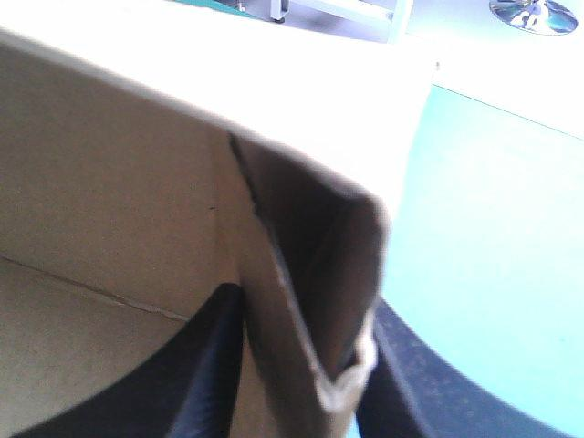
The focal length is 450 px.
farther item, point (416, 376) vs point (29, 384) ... point (29, 384)
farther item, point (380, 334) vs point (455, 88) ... point (455, 88)
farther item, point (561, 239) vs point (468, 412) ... point (561, 239)
